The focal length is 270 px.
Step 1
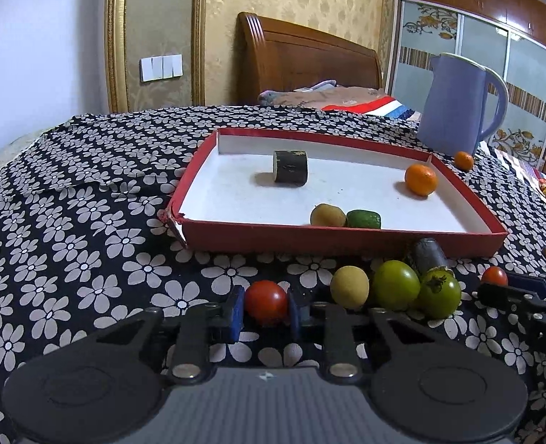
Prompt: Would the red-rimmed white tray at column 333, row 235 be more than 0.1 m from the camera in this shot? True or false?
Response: True.

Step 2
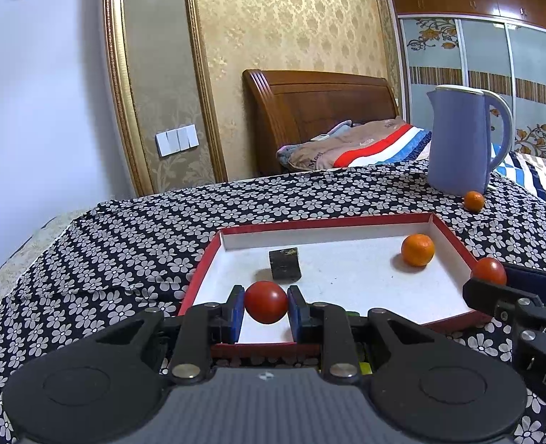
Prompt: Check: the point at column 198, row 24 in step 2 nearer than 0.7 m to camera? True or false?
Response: False.

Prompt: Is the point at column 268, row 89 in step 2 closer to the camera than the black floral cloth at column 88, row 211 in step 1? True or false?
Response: False.

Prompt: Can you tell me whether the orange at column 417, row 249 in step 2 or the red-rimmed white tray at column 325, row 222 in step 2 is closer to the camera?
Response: The orange.

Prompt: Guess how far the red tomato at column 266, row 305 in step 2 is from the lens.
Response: 0.133 m.

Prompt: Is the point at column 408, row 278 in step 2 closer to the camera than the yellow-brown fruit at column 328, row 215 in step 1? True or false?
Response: False.

